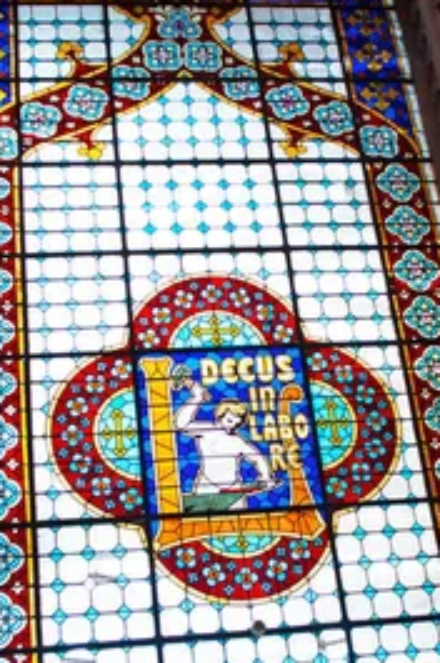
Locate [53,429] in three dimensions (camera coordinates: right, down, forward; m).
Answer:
(-1.11, 0.65, 9.34)

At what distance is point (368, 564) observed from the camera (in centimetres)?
910

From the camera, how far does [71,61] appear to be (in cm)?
1105

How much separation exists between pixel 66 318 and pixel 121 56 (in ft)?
8.14

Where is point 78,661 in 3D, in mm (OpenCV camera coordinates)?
(-860, 2010, 8508)

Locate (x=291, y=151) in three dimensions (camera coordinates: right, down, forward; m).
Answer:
(0.55, -1.38, 10.84)

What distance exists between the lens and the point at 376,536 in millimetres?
9213

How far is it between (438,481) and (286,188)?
8.58 ft

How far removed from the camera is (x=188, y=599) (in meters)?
8.79

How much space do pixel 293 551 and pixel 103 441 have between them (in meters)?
1.45

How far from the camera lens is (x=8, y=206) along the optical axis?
1026cm

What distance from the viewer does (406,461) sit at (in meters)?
9.51

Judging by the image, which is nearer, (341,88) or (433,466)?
(433,466)

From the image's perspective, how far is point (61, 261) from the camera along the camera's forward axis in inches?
397

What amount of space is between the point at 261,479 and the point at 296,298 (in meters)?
1.50

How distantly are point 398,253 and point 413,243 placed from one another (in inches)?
6.7

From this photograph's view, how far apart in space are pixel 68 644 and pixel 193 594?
0.84 metres

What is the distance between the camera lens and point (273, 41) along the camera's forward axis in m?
11.5

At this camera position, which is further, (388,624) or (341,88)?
(341,88)

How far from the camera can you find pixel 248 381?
31.8 ft

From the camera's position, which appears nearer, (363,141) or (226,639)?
(226,639)
